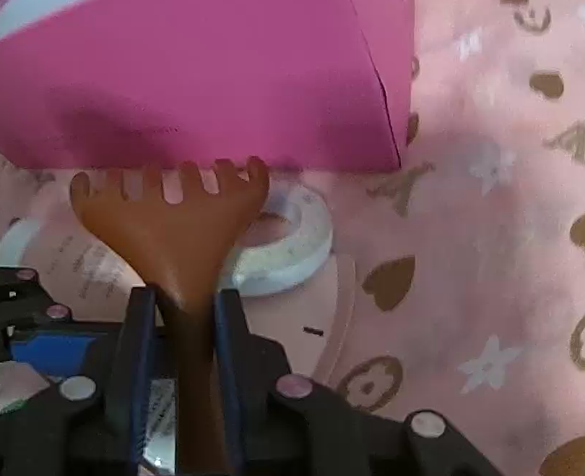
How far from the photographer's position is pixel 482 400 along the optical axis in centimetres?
12.1

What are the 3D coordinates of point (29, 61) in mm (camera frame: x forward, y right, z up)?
(165, -117, 80)

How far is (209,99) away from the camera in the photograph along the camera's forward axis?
164mm

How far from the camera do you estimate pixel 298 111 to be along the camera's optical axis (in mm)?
158

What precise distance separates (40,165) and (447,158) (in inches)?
10.11

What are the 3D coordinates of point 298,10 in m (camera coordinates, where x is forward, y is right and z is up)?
(0.117, 0.004, 0.064)

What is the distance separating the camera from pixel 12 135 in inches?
9.43

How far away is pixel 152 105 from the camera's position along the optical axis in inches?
6.92

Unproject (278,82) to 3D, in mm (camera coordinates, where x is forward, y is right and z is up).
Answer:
(147, -4, 53)

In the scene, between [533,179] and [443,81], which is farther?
[443,81]

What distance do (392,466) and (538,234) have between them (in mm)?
103

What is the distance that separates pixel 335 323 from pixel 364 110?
0.073 metres

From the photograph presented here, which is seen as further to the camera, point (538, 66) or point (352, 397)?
point (538, 66)

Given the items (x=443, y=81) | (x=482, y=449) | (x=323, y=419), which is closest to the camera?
(x=323, y=419)

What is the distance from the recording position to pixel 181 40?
0.450 ft

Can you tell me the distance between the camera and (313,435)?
0.235ft

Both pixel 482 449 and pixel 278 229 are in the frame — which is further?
pixel 278 229

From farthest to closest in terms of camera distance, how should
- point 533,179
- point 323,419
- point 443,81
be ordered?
point 443,81, point 533,179, point 323,419

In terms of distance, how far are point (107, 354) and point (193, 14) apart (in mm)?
104

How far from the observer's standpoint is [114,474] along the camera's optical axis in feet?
0.211

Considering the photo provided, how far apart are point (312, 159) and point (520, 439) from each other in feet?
0.434

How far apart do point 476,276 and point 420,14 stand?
157 mm

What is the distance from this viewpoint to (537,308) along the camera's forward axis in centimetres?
12.9
